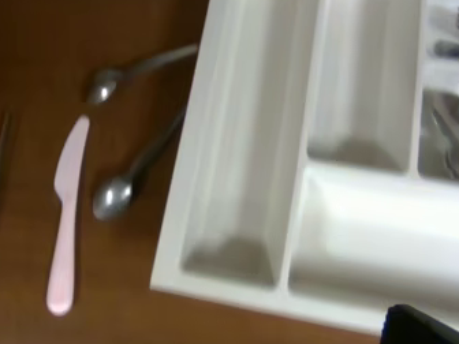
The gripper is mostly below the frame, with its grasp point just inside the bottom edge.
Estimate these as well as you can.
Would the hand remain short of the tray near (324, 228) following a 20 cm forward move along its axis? yes
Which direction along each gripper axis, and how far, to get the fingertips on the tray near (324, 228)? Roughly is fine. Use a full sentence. The fingertips will meet the tray near (324, 228) after a gripper-frame move of 5 in to the right, 5 in down and 9 in forward.
